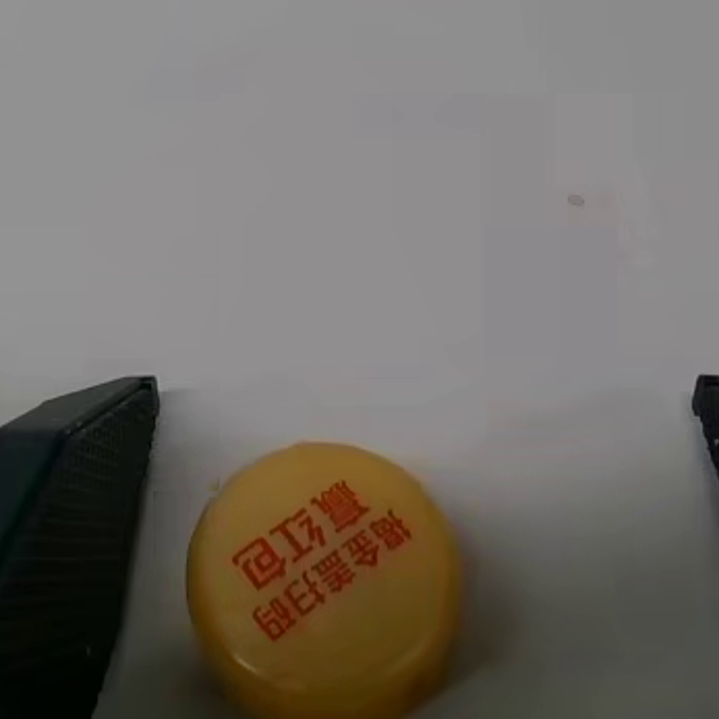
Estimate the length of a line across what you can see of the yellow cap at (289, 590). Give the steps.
Real size ≈ 2.9 cm
Opposite edges: (187, 590), (458, 590)
Size in the image = 458 - 187 = 271 px
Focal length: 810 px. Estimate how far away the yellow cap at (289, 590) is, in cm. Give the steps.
Distance from the camera = focal length · real size / size in the image = 810 · 2.9 / 271 = 8.7 cm
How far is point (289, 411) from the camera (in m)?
0.11
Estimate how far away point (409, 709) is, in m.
0.09
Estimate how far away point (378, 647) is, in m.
0.08
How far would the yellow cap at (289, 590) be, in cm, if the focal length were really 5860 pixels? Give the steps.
Distance from the camera = focal length · real size / size in the image = 5860 · 2.9 / 271 = 62.7 cm
